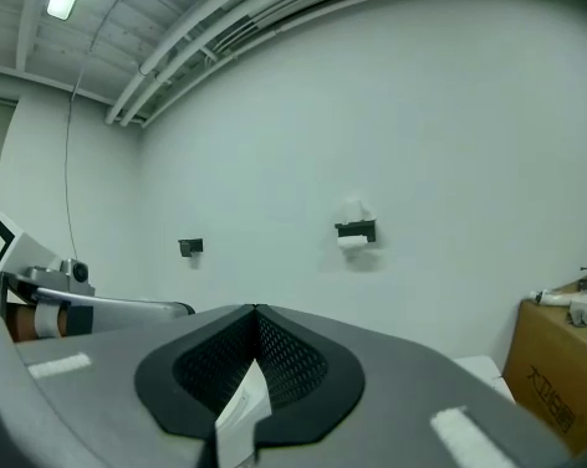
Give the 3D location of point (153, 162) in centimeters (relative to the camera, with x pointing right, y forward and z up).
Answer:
(-142.6, 150.7, 73.7)

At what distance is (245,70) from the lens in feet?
3.396

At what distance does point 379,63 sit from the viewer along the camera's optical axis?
737mm

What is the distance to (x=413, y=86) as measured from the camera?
69.7 centimetres

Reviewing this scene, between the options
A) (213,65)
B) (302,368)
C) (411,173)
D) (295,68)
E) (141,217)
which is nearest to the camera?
(302,368)

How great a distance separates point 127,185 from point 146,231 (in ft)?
1.919

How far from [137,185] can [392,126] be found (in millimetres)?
2389

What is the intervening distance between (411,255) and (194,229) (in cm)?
135.0

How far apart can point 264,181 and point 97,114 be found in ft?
7.186

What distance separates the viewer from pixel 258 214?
1.058m

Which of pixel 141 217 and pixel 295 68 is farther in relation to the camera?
pixel 141 217

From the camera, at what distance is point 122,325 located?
73 mm

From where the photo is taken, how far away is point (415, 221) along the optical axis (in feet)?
2.521

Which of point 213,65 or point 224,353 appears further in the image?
point 213,65

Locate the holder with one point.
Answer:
[353,232]

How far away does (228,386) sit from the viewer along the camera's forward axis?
0.267 ft

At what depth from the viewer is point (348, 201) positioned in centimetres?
87.3

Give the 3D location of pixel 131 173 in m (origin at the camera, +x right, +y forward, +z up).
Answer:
(-1.807, 1.552, 0.668)
